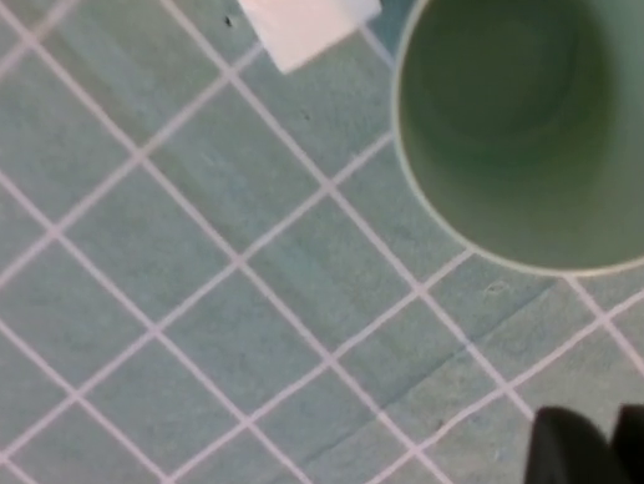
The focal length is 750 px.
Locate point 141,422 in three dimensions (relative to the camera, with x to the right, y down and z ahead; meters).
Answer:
(-0.067, 0.067, 0.275)

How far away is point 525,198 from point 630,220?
0.031 metres

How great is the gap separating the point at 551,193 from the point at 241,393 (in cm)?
12.9

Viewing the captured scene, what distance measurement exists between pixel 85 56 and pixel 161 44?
0.024 m

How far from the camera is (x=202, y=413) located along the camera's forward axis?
27.3 centimetres

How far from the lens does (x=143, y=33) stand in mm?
234

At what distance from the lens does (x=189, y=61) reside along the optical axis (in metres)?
0.236

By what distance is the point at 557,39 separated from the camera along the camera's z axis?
0.768ft

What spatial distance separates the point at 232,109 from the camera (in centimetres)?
24.1

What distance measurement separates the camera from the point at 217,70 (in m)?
0.237

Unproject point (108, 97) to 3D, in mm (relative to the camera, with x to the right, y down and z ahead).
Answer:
(-68, -46, 239)

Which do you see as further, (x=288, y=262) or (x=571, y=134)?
(x=288, y=262)

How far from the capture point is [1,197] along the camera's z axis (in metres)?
0.249

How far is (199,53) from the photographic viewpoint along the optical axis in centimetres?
23.6

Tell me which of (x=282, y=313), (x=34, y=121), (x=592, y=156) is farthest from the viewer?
(x=282, y=313)

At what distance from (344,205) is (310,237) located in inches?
0.62

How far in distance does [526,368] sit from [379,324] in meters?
0.054

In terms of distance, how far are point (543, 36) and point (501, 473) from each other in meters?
0.155

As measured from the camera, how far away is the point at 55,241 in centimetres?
25.3

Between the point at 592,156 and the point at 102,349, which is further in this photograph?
the point at 102,349

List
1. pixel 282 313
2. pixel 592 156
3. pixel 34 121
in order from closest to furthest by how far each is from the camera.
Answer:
pixel 592 156
pixel 34 121
pixel 282 313

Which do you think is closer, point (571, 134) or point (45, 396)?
point (571, 134)

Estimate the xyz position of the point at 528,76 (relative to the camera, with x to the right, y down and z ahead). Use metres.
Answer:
(0.064, -0.051, 0.238)
